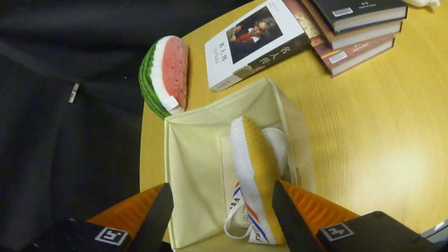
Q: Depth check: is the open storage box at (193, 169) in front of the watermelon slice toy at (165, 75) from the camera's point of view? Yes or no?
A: yes
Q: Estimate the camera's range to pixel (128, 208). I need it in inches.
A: 4.2
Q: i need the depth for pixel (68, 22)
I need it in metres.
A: 0.522
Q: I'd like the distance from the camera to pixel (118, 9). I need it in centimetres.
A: 56.3
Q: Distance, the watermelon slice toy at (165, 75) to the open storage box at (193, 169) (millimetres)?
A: 303
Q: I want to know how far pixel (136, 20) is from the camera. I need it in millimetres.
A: 639
